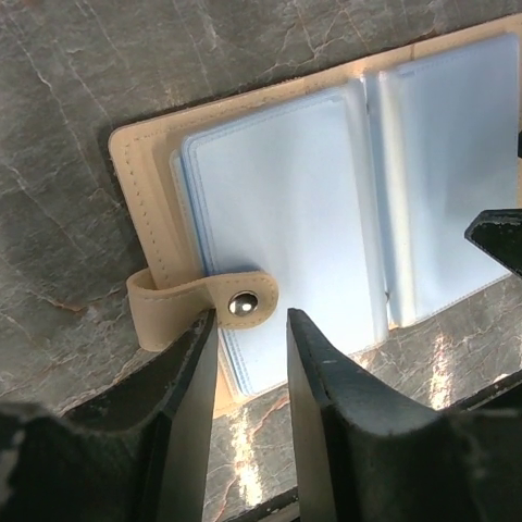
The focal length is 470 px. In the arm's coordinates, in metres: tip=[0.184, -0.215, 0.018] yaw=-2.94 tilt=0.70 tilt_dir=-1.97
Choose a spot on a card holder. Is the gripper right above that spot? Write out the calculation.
Card holder: pixel (146, 144)
Going straight down, the gripper lands at: (250, 319)
Error right in the picture: about -0.028 m
Error up in the picture: about 0.055 m
Picture right, in the arm's axes = (cos(yaw), sin(yaw)) = (cos(-2.94), sin(-2.94)) = (-0.980, -0.200)
Picture up, in the arm's axes = (-sin(yaw), cos(yaw)) = (0.200, -0.980)
Move = error right * picture right + error up * picture up = -0.028 * (-0.980, -0.200) + 0.055 * (0.200, -0.980) = (0.038, -0.048) m
New position = tip + move = (0.184, -0.215) + (0.038, -0.048) = (0.222, -0.263) m
Length of the move = sqrt(0.038^2 + (-0.048)^2) = 0.061 m
Lined up (within 0.02 m)? 0.061 >= 0.02, so no
